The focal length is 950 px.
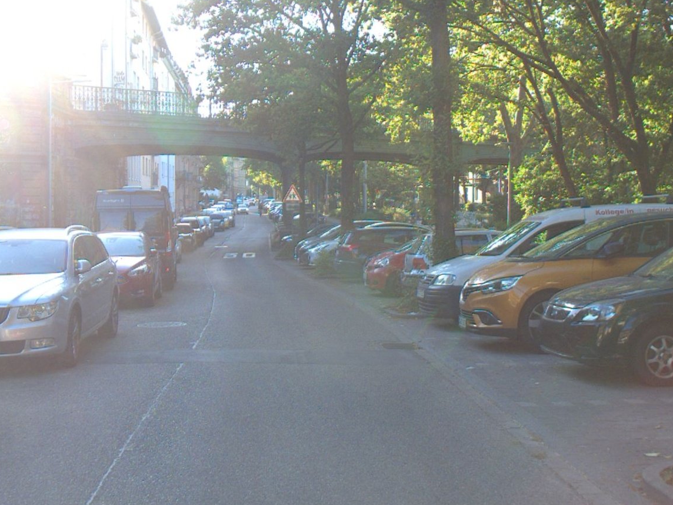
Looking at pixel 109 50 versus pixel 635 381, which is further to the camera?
pixel 109 50

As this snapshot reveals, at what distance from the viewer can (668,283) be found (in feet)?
30.1

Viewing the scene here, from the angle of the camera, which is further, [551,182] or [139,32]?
[139,32]

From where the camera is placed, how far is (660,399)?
334 inches

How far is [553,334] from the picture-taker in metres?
9.86

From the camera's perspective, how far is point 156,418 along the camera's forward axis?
755 cm

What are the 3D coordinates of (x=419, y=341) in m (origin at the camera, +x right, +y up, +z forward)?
(1.14, -1.17, 13.19)

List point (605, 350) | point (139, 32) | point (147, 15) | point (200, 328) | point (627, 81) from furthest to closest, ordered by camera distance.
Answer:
1. point (147, 15)
2. point (139, 32)
3. point (627, 81)
4. point (200, 328)
5. point (605, 350)

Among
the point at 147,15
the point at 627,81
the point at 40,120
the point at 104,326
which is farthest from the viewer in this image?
the point at 147,15

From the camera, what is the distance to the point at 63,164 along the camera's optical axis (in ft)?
135

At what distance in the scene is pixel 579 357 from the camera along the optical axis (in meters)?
9.39

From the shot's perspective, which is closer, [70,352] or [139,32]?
[70,352]

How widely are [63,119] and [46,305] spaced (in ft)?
112

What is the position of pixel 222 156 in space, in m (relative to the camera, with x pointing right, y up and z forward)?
(-7.38, 5.92, 60.83)

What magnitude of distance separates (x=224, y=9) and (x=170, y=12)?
4.07 meters

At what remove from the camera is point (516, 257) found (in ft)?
40.4

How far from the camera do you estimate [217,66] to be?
24.9 metres

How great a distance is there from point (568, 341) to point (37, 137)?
1286 inches

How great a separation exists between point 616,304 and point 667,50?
20637 mm

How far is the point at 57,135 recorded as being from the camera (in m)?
40.6

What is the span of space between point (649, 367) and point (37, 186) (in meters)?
32.6

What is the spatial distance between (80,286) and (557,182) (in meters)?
32.3

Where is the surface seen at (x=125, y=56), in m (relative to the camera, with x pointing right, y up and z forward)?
(-13.65, 12.04, 60.43)
